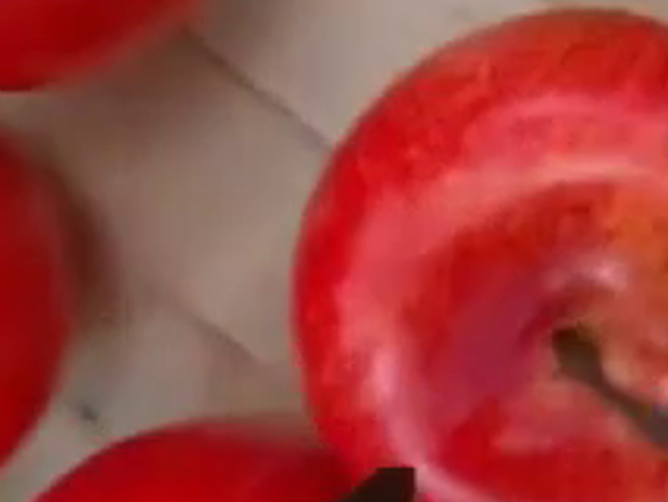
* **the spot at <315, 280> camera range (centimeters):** 13
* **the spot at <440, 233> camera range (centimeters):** 12
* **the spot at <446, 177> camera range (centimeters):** 12
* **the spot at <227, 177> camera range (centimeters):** 20
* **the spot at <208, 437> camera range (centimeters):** 17
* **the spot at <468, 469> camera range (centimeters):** 13
